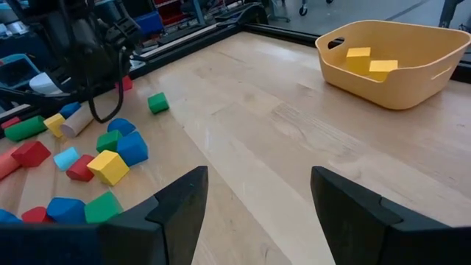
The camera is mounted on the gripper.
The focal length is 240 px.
sideways offset of the small red cube at (x=34, y=216) from fingertips	21.7 cm left
the red block at (x=32, y=154) L/R of the jaws	left
tool tip to the green cube at (x=104, y=207)	20.5 cm
horizontal and vertical gripper correction for the yellow bin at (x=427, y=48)	22.4 cm right, 5.1 cm up
